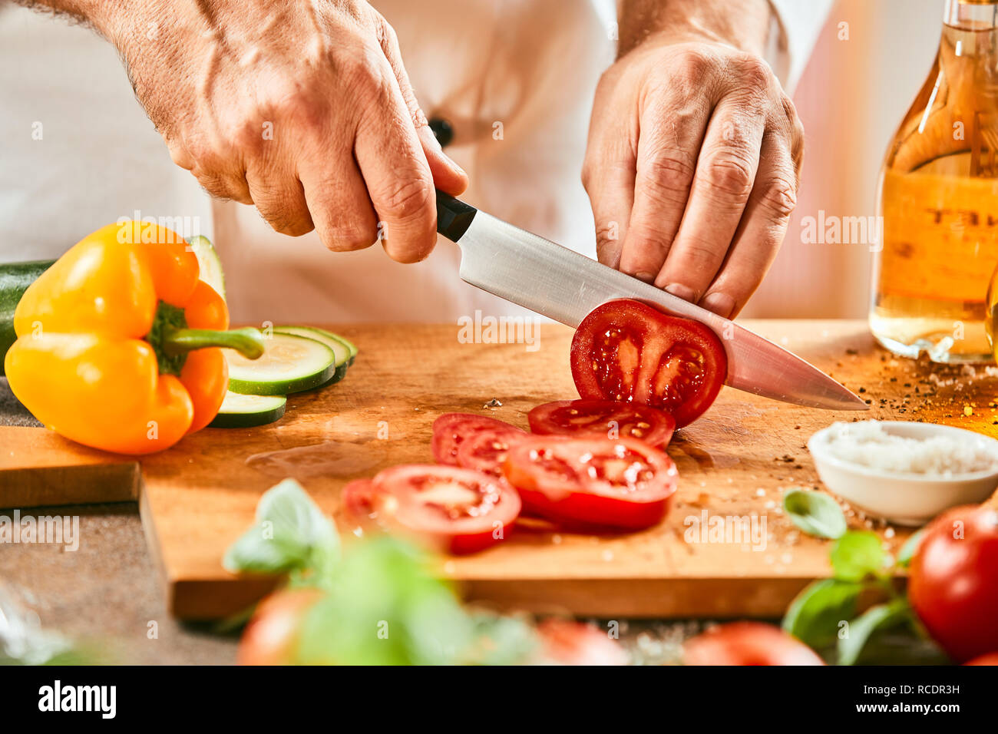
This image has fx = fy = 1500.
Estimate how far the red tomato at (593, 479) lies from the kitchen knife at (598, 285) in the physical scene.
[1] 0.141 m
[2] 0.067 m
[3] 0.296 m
1
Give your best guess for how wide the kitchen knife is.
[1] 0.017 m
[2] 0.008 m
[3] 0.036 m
3
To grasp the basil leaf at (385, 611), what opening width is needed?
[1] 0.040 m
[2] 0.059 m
1
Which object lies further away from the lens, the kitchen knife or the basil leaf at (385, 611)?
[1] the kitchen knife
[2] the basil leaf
1
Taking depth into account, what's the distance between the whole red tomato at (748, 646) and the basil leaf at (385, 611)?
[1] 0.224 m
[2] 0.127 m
2
